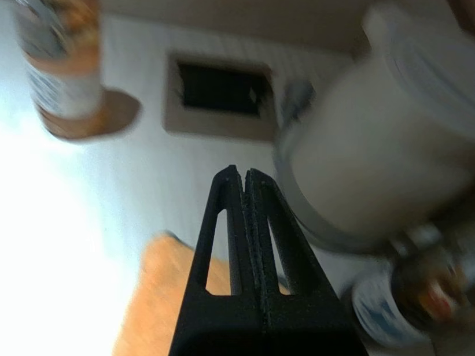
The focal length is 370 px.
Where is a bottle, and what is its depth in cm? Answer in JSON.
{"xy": [56, 11], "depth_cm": 26.6}
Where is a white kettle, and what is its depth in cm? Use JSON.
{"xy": [419, 119], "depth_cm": 24.5}
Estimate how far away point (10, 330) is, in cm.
29.7
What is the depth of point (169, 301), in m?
0.28
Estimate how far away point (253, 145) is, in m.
0.44
